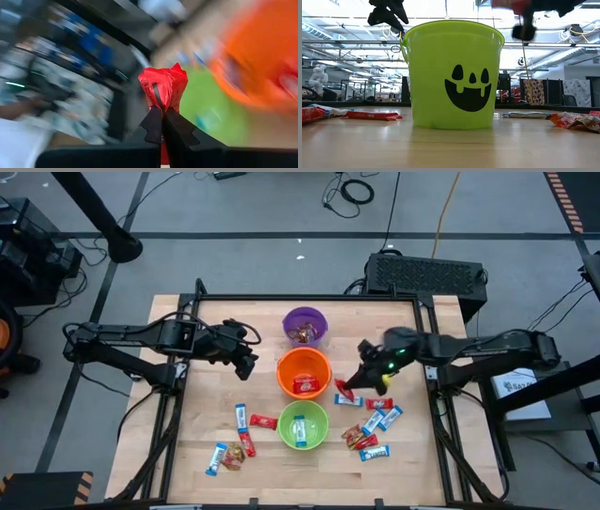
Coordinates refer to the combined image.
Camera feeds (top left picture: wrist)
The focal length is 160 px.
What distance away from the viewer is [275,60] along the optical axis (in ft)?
0.91

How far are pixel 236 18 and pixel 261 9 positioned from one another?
0.21 m

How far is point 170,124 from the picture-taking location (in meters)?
0.08

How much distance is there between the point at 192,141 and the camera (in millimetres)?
61

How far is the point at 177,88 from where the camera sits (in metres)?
0.10

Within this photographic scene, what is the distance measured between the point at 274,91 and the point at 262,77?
1.23 inches

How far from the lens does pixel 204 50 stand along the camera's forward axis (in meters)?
0.47

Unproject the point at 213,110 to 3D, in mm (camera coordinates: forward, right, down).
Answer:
(355, 148, 61)

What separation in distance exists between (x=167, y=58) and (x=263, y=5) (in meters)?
0.41

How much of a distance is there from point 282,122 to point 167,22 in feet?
1.65

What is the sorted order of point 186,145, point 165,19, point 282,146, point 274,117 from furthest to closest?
point 165,19 > point 274,117 > point 282,146 > point 186,145

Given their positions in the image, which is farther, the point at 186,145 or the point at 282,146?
the point at 282,146

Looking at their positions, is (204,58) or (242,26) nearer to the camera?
(242,26)

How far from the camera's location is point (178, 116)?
0.286 ft

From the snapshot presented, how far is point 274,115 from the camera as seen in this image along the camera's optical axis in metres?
0.26

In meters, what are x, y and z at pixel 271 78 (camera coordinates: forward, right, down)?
(0.280, 0.221, -0.010)

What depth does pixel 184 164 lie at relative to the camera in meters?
0.06

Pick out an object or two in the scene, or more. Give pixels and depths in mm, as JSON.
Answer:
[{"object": "red candy", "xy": [162, 86], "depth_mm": 103}]
